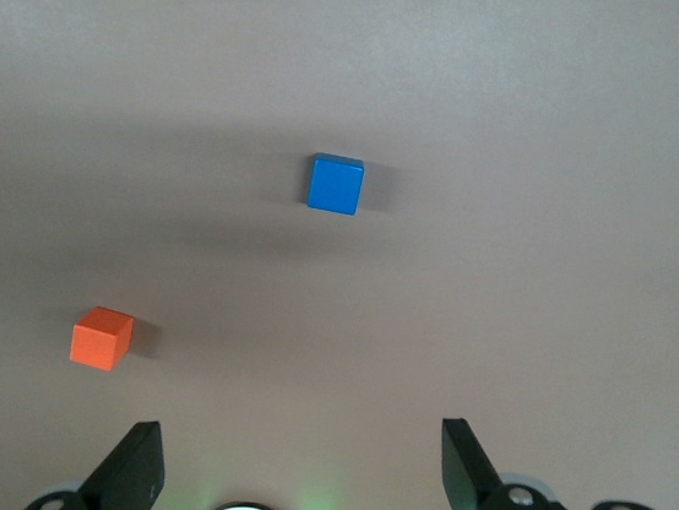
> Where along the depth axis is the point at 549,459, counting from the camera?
24.9 inches
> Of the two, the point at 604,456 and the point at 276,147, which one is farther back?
the point at 604,456
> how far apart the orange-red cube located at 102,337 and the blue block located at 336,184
12.7 inches
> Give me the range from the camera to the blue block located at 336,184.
18.7 inches
